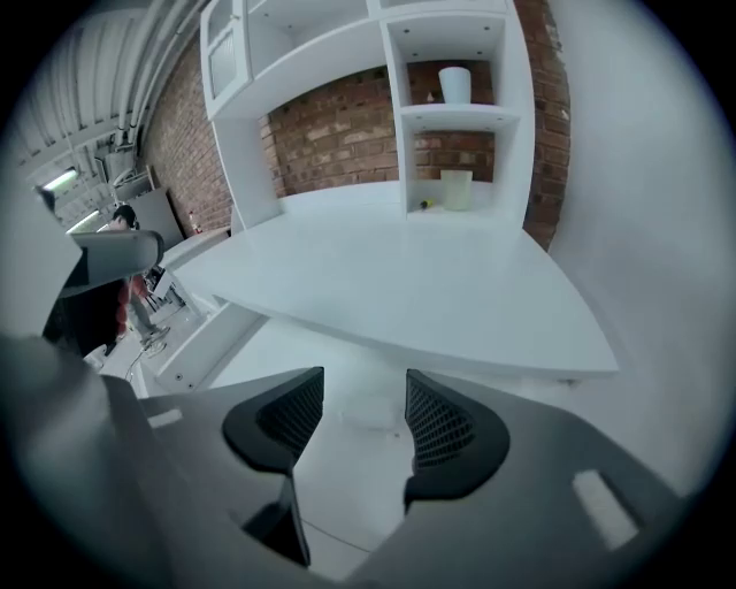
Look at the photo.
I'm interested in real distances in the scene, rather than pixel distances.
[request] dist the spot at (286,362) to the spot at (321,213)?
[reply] 55.2 cm
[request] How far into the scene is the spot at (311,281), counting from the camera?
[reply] 23.8 cm
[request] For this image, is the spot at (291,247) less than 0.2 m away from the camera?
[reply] no
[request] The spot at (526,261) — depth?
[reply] 21.4 cm
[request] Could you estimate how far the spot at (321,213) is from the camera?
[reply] 62.7 cm
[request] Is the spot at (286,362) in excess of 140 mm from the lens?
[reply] yes
